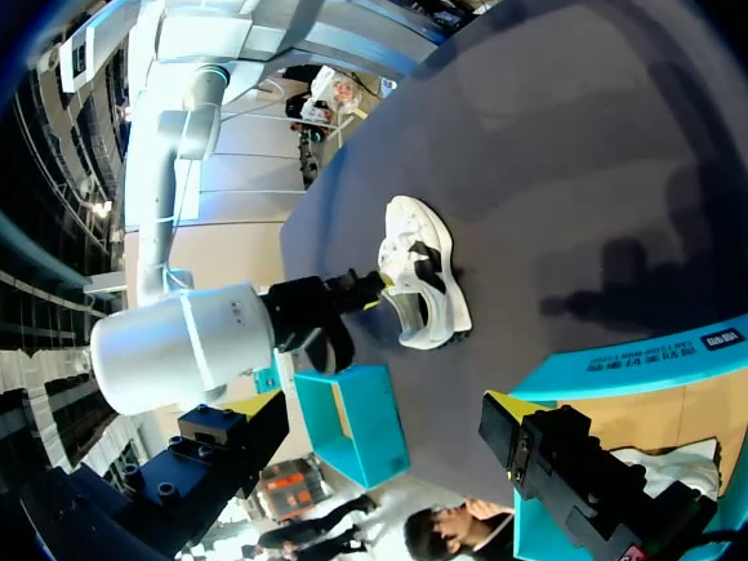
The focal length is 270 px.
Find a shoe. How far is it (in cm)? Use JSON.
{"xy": [426, 295], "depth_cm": 42.1}
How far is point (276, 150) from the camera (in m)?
2.465
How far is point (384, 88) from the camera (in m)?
1.168
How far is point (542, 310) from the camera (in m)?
0.350
